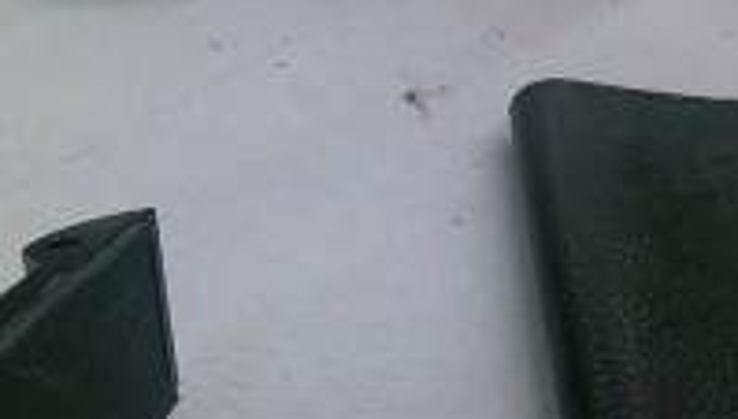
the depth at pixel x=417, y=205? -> 0.196 m
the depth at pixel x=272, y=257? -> 0.182 m
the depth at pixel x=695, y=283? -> 0.162 m
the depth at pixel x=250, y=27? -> 0.241 m
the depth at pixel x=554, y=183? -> 0.179 m
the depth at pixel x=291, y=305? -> 0.174 m
